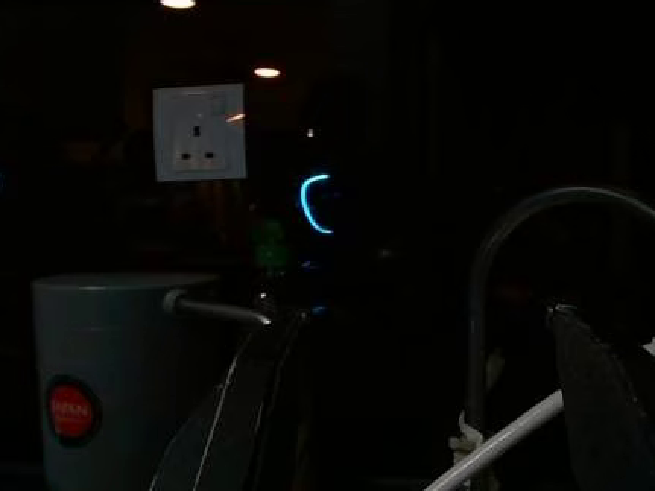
Operator: dist the spot at column 180, row 380 to the spot at column 64, row 365 in cm? Roughly is fine.
Robot: 7
Operator: Checking: how far is the spot at column 594, row 411 from my camera right now in cm? Roughly is fine.
Robot: 9
Operator: how much further is the spot at column 64, row 365 than the spot at column 598, row 385 from the cam
(in cm) Roughly is fine.
Robot: 33
Operator: Give me the range from the camera to the spot at column 180, row 380. (in cm) Roughly is fine.
Robot: 43
Operator: distance from camera to the spot at column 47, row 357 in cm? Roughly is fine.
Robot: 42
